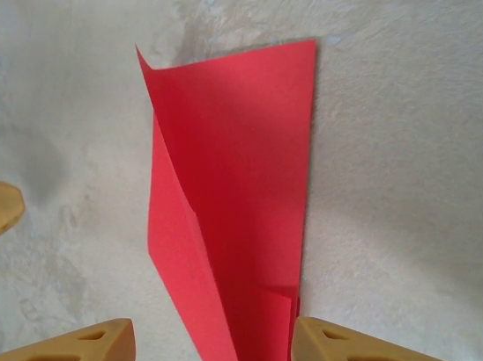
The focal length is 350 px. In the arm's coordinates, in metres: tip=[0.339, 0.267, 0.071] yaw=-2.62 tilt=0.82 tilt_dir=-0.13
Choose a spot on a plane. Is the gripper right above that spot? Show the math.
Plane: at (232, 193)
Where the gripper would land: (309, 293)
Error right in the image ≈ -0.036 m
Error up in the image ≈ 0.040 m
Image right, in the arm's axes = (cos(yaw), sin(yaw)) = (cos(-2.62), sin(-2.62)) = (-0.867, -0.498)
Image up, in the arm's axes = (-sin(yaw), cos(yaw)) = (0.498, -0.867)
Move = error right × image right + error up × image up = -0.036 × (-0.867, -0.498) + 0.040 × (0.498, -0.867) = (0.051, -0.017) m
Target = tip + move = (0.339, 0.267) + (0.051, -0.017) = (0.390, 0.250) m
Length of the move = √(0.051² + (-0.017)²) = 0.054 m
Lined up (within 0.02 m)? 0.054 ≥ 0.02, so no
